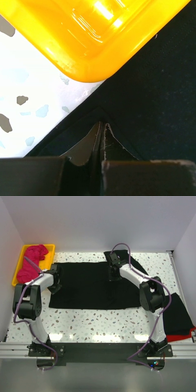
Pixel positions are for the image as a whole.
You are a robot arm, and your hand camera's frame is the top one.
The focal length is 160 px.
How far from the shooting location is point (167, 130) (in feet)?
0.493

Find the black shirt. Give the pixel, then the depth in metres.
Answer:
(183, 82), 0.134 metres

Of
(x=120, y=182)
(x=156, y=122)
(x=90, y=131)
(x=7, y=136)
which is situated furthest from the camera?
(x=7, y=136)

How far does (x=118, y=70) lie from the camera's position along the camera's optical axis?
0.453ft

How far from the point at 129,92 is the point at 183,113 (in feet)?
0.179

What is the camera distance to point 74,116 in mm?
156

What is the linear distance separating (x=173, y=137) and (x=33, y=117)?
0.137 m

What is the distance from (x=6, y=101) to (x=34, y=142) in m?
0.049

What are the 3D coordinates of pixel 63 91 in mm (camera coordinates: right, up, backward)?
(-31, 6, -151)

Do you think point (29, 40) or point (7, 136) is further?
point (7, 136)

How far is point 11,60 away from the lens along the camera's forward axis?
147mm

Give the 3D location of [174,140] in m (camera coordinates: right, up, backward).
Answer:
(0.076, -0.042, -0.153)

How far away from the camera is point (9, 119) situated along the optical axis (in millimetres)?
166

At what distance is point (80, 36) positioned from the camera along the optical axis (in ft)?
0.408

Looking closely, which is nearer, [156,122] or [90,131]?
[90,131]

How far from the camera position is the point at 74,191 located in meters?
0.051

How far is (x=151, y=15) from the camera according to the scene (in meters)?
0.069

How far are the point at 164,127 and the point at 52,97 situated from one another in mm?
109
